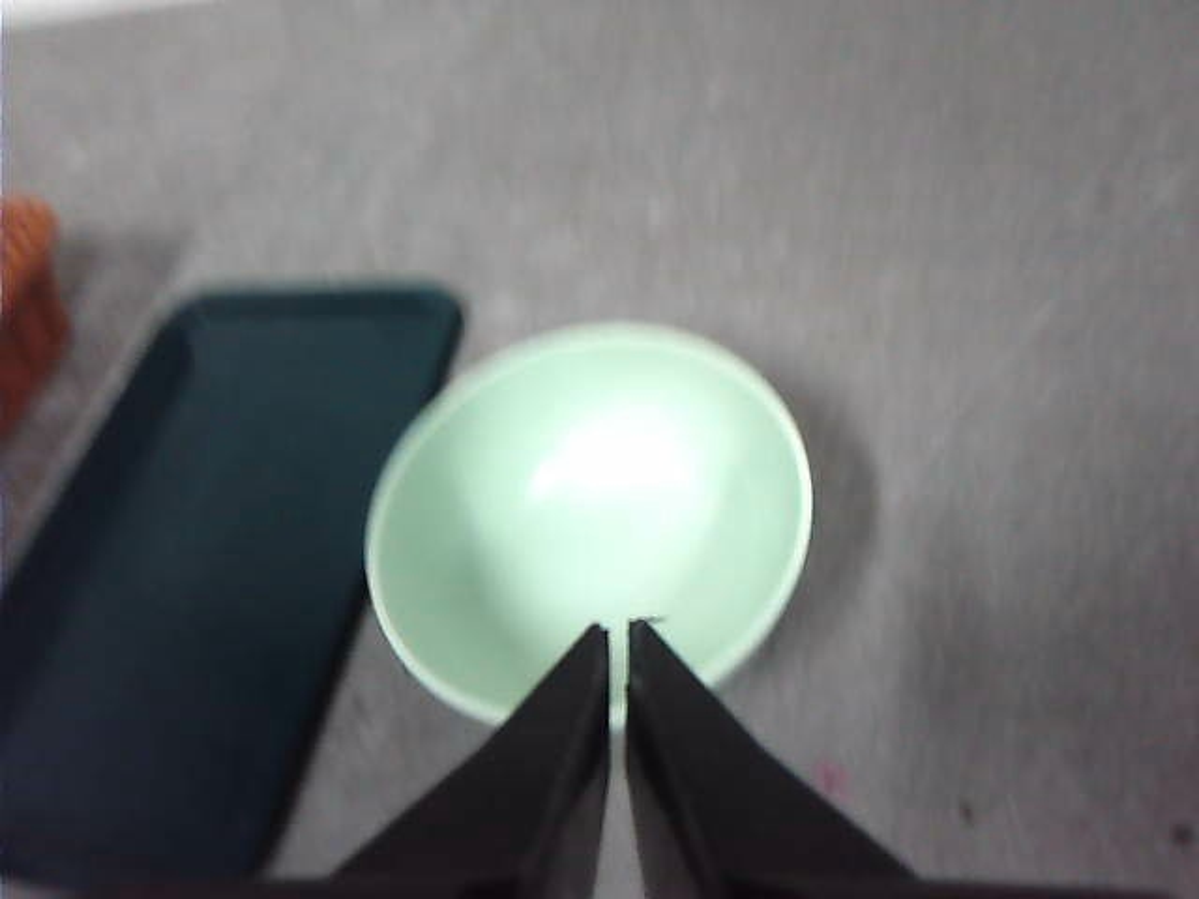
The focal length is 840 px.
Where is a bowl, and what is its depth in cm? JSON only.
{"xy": [609, 476], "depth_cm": 31.5}
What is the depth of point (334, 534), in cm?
32.0
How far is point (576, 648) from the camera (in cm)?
11.5
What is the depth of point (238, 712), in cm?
28.9
